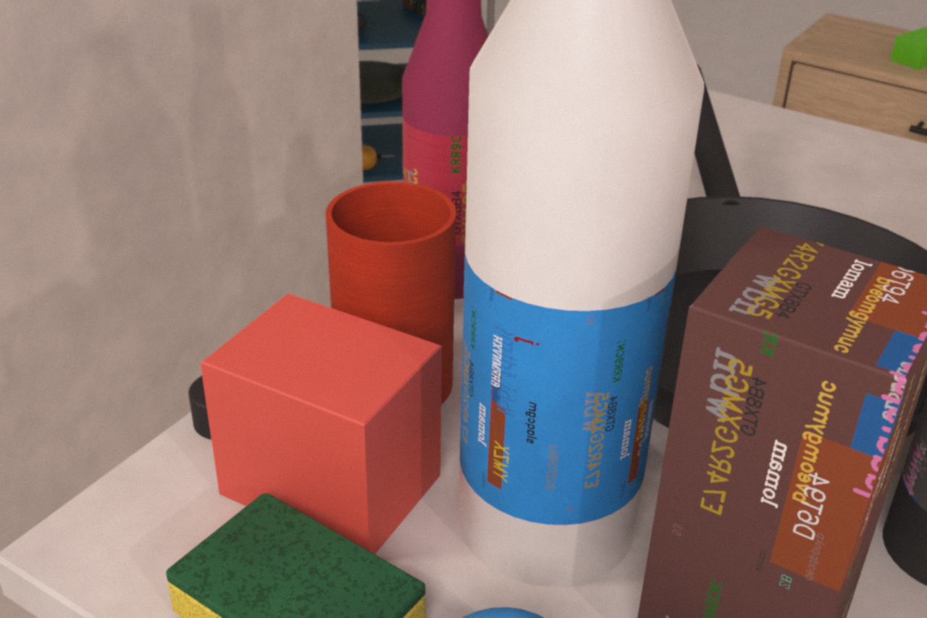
Q: What's farther from the viewpoint: pixel (665,294) or the mug seen at (396,270)?
A: Probably the mug seen at (396,270).
Q: Find the distance between the box seen at (326,417) and the camera.
A: Looks like 47.7cm.
Q: quick q: pixel (148,178) under 50cm from the cam? (Y/N)
A: N
Q: How far does pixel (198,550) lie from the point of view of this shot?
A: Approximately 48.3cm.
Q: So which is further, pixel (508,547) or pixel (789,217)?
A: Pixel (789,217) is more distant.
